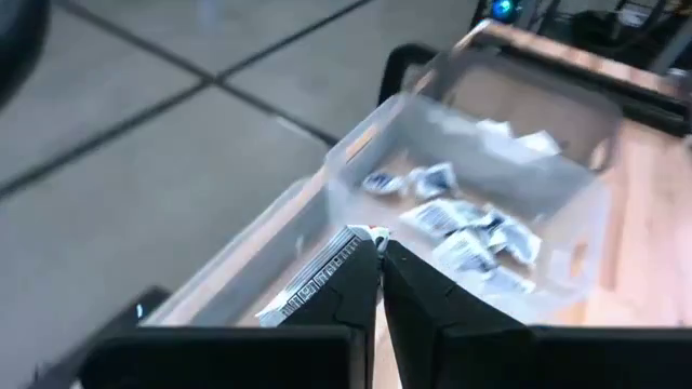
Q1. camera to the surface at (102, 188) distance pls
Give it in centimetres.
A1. 135.0

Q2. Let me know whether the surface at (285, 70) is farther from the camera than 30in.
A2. yes

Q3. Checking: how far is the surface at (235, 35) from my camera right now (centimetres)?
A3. 226.1

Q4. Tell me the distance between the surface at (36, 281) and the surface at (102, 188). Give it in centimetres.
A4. 39.6

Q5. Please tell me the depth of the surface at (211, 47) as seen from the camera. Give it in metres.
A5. 2.128

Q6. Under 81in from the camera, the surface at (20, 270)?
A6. yes

